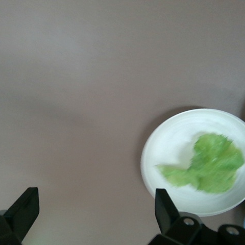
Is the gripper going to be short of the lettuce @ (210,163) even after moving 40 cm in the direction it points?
Nope
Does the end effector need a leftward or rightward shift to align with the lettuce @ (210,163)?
Right
